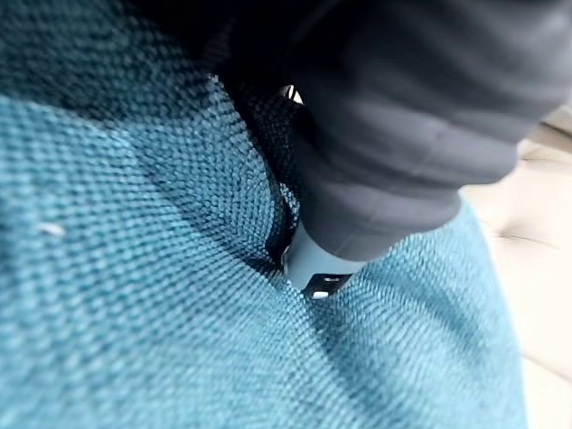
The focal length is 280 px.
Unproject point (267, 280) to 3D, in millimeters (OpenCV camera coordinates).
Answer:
(-6, 21, 90)

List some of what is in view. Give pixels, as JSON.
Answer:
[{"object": "blue cloth", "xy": [132, 313]}]

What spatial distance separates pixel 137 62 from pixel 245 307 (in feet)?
0.23

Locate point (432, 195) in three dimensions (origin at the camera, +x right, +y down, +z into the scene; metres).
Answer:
(0.035, -0.004, 0.068)

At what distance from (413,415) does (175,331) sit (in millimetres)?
73

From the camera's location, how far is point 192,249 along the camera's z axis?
7.5cm

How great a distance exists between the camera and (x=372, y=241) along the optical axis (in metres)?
0.08

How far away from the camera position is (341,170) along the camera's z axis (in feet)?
0.22

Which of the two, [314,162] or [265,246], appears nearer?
[314,162]

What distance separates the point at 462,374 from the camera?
8.9cm

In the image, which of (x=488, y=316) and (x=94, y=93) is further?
(x=488, y=316)

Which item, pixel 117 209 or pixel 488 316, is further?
pixel 488 316

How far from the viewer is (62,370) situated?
43 millimetres

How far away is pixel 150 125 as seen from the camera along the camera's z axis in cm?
8.1

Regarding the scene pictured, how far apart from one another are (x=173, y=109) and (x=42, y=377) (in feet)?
0.22

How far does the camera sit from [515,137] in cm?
5.9

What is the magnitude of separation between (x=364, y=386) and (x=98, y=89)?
4.28 inches

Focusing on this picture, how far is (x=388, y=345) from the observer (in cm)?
8.7
